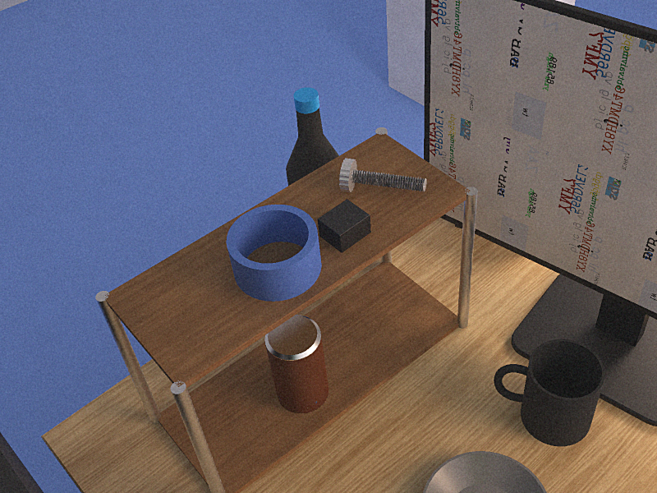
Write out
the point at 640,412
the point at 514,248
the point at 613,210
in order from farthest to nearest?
1. the point at 514,248
2. the point at 640,412
3. the point at 613,210

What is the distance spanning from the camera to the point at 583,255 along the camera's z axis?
3.198ft

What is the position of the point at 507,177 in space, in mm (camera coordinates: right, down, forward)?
(217, -84, 976)

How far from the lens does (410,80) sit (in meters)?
2.488

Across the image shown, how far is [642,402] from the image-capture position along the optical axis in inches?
38.34

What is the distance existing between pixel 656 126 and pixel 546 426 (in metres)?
0.361

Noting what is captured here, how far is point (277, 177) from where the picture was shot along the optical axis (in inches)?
91.81

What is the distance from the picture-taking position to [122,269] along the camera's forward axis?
2127mm

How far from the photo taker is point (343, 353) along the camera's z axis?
1061mm

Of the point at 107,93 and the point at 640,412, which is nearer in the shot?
the point at 640,412

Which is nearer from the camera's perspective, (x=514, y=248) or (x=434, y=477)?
(x=434, y=477)

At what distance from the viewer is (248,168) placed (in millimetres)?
2373

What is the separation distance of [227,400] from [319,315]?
0.176 meters

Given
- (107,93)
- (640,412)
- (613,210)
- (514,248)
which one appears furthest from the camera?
(107,93)

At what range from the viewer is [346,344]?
107.1cm

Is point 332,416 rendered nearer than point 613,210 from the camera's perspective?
No

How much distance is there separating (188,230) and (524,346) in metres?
1.342

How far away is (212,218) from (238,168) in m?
0.218

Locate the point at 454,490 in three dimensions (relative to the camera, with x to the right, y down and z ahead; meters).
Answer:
(0.144, 0.280, 0.919)

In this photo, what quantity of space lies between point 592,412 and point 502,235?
0.828ft

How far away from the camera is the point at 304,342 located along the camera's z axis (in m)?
0.927

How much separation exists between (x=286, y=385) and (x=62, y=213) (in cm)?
154.3

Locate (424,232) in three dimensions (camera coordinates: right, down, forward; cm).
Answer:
(14.5, -2.0, 121.3)
